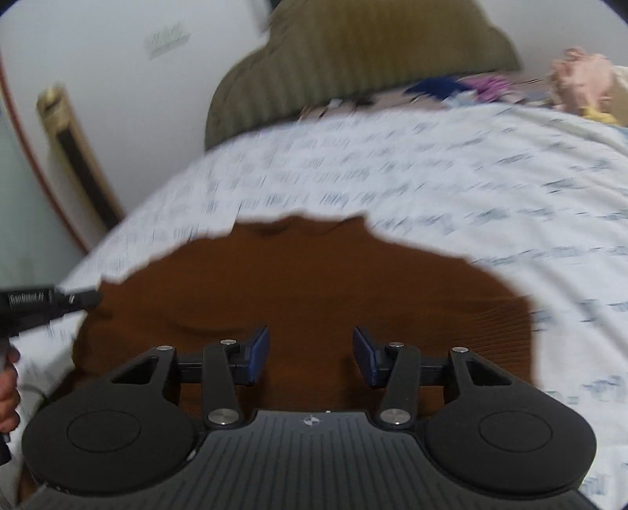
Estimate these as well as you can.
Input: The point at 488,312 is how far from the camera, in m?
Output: 0.175
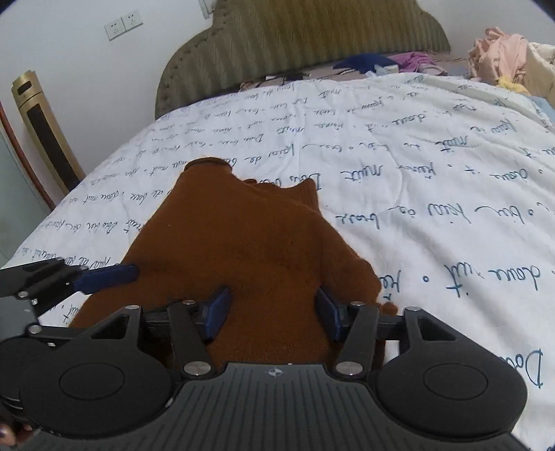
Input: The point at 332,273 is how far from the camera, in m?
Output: 0.142
